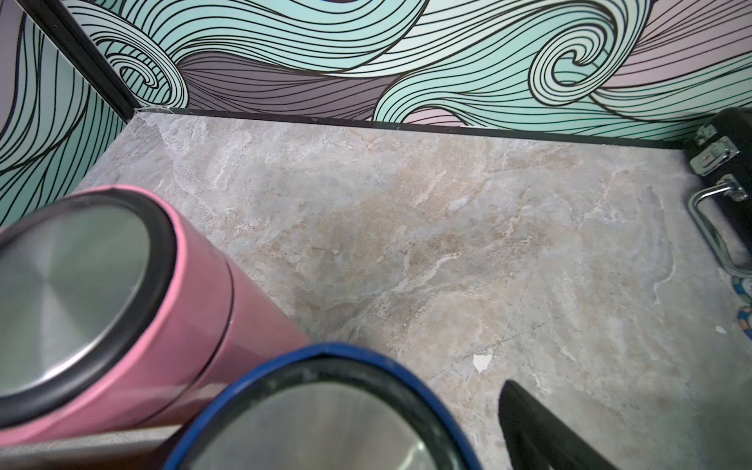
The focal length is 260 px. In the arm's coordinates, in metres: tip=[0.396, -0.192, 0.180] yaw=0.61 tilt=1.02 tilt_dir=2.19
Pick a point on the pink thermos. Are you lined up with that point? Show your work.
Pink thermos: pixel (195, 317)
Going straight down, the gripper lands at: (371, 388)
Gap right in the image ~ -0.049 m
Gap up in the image ~ 0.015 m
Image right, in the arm's axes = (cos(yaw), sin(yaw)) = (cos(0.61), sin(0.61)) = (0.820, 0.573)
Image up, in the arm's axes = (-sin(yaw), cos(yaw)) = (-0.573, 0.820)
Move = gap right * image right + gap up * image up = -0.049 * (0.820, 0.573) + 0.015 * (-0.573, 0.820) = (-0.049, -0.016) m
Goal = tip + move = (0.396, -0.192) + (-0.049, -0.016) = (0.347, -0.208) m
Length of the move = sqrt((-0.049)**2 + (-0.016)**2) = 0.052 m
Lined up (within 0.02 m)? 0.052 >= 0.02, so no
